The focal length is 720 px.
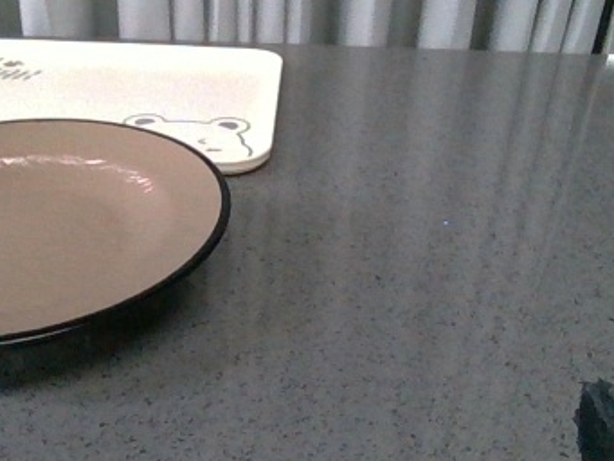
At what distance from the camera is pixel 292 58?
29.82 inches

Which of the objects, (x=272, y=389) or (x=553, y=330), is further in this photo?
(x=553, y=330)

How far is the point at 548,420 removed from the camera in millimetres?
316

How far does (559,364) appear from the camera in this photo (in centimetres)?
35.0

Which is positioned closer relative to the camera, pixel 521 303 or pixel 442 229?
pixel 521 303

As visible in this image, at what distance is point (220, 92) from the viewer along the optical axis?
2.108 feet

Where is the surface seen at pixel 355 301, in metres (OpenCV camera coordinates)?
(0.024, 0.037, 0.382)

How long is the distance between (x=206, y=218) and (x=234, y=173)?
6.15 inches

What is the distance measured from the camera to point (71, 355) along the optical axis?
12.78 inches

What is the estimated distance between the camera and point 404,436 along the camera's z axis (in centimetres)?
29.9

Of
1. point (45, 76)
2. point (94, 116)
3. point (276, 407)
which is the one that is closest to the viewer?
point (276, 407)

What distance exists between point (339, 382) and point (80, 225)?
169 millimetres

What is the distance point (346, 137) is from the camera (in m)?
0.57

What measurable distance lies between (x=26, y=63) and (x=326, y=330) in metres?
0.49

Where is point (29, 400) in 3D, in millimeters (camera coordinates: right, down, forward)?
(-120, 74, 296)

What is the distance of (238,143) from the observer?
548 mm

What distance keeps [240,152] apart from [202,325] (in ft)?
0.68

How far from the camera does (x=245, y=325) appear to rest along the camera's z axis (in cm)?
35.6

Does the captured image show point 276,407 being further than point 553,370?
No

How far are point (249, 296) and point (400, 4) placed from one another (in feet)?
1.74

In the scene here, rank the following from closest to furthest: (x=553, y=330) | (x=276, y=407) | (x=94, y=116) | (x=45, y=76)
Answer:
(x=276, y=407) → (x=553, y=330) → (x=94, y=116) → (x=45, y=76)

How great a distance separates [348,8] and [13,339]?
24.70 inches

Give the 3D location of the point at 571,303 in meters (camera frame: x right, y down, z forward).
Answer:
(0.137, 0.038, 0.394)
